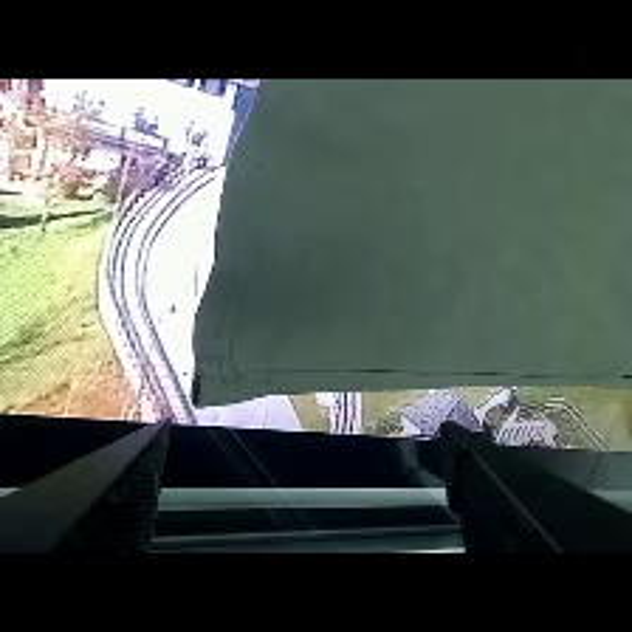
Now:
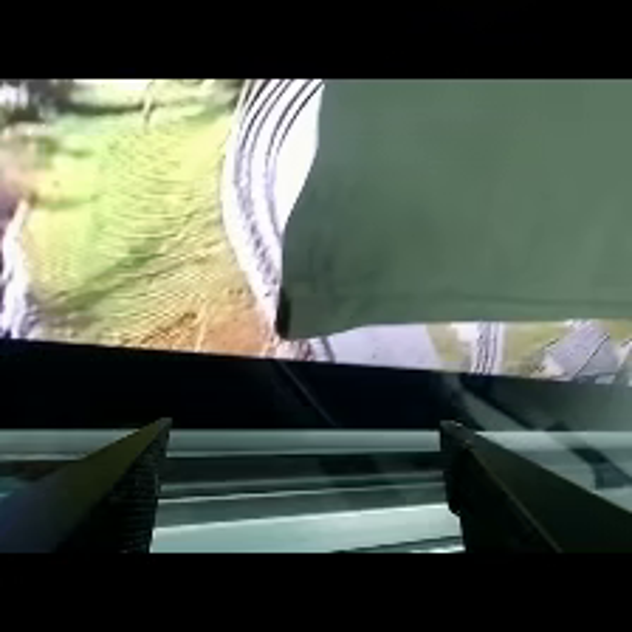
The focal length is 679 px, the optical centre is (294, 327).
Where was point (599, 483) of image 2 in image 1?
hidden
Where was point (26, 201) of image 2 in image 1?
out of view
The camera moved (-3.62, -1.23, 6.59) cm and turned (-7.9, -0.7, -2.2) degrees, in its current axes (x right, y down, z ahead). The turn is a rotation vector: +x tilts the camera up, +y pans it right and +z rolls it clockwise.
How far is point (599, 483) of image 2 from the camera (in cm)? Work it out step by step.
Same point in image 1: hidden, so can't triangulate
Estimated depth ≈ 45.3 cm
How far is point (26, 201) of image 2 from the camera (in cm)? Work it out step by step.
Same point in image 1: out of view, so can't triangulate
Estimated depth ≈ 18.6 cm
